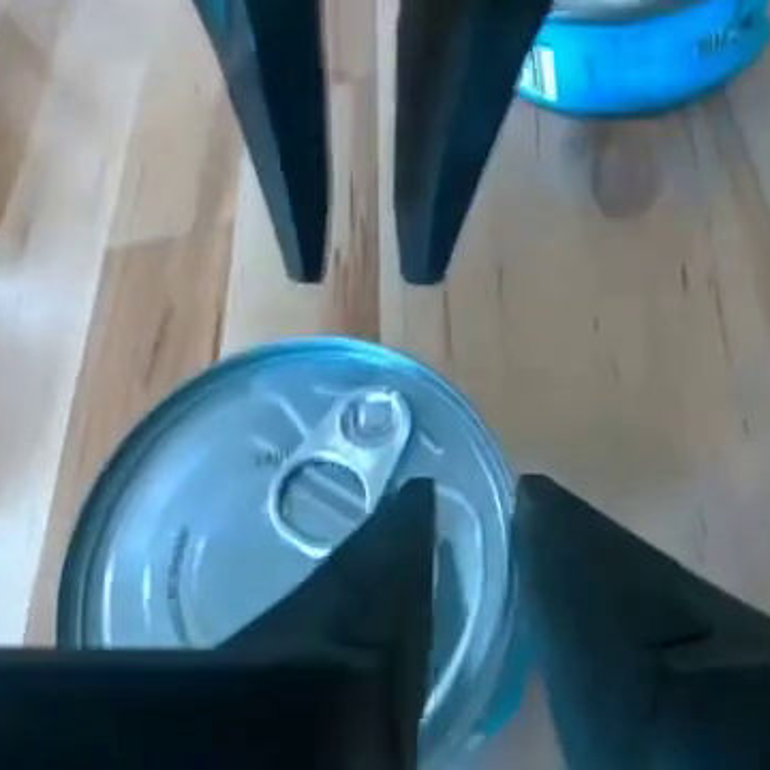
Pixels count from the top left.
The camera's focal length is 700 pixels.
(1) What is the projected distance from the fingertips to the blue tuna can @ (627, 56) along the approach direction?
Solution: 93 mm
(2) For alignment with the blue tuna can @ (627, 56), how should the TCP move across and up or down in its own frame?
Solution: right: 41 mm, then up: 75 mm
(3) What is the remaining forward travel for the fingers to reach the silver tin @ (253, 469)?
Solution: 26 mm
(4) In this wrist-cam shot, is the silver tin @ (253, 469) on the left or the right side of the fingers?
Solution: left
